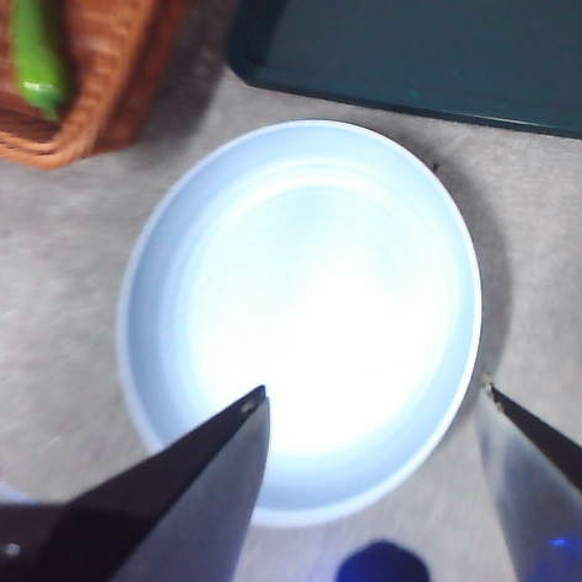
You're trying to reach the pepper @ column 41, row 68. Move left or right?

left

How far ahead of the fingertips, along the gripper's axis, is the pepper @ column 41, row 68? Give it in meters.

0.253

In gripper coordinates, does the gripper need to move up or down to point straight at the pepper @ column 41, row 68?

up

